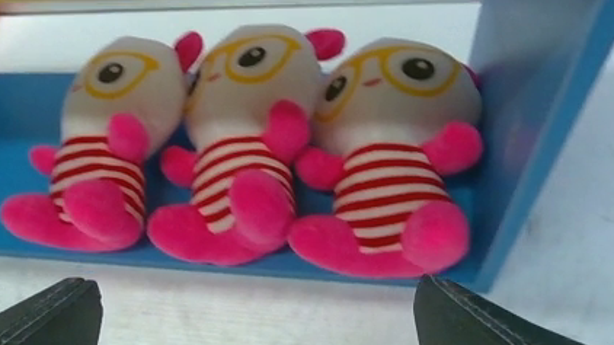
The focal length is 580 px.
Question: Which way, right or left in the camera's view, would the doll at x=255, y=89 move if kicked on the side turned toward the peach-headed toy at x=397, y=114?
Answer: Left.

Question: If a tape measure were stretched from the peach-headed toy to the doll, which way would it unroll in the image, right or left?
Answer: Left.

